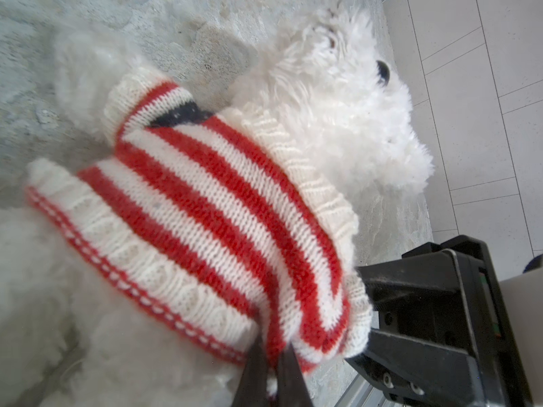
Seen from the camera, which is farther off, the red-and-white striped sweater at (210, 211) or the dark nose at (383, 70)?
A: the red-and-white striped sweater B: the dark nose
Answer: B
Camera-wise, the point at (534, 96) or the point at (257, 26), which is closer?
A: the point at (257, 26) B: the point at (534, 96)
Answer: A
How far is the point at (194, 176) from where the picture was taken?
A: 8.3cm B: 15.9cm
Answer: A
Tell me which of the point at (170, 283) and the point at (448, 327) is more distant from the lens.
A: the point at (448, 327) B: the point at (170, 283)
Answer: A
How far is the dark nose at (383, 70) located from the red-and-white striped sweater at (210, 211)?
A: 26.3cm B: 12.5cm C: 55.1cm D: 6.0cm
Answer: B
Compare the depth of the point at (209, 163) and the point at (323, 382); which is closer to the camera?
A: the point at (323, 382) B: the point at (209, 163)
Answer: B
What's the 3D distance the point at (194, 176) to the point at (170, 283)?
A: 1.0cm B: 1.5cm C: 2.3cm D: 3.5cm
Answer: D
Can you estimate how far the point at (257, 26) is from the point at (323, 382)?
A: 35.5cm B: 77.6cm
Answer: A
